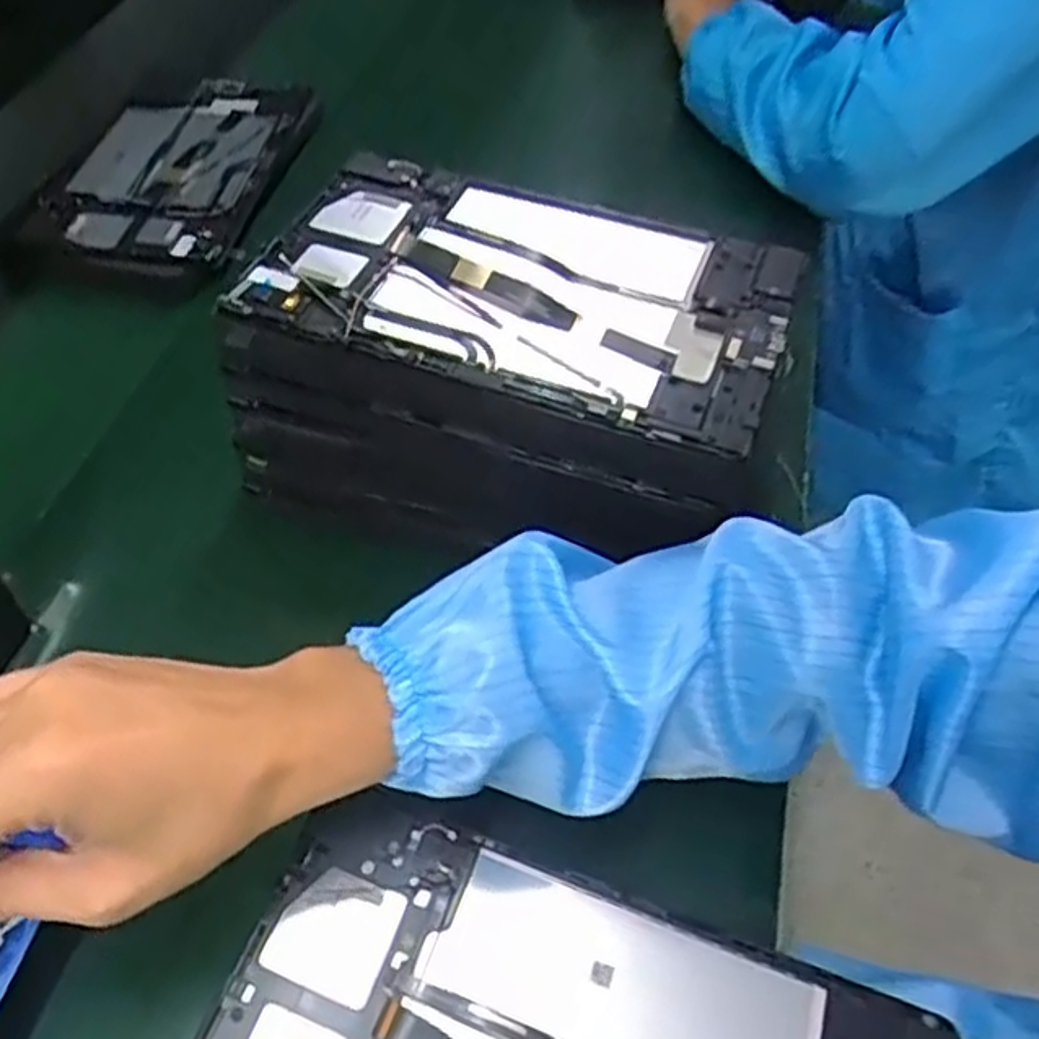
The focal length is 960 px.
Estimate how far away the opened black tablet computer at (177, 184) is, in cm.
72.3
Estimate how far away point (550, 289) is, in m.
0.446
